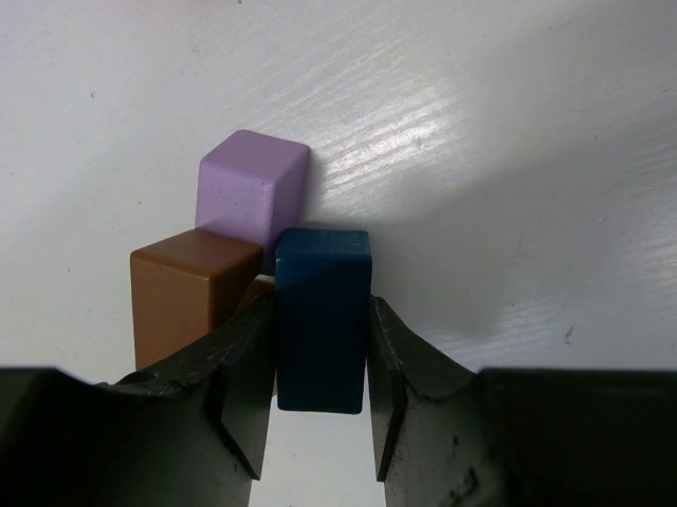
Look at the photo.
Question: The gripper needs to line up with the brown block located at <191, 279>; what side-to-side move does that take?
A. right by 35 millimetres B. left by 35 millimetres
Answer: B. left by 35 millimetres

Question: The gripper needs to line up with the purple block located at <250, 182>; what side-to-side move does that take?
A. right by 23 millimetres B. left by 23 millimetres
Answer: B. left by 23 millimetres

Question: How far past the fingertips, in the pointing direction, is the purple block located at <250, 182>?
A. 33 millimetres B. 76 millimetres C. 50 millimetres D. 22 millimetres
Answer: D. 22 millimetres

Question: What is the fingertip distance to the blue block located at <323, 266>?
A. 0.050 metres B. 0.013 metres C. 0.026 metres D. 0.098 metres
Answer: C. 0.026 metres

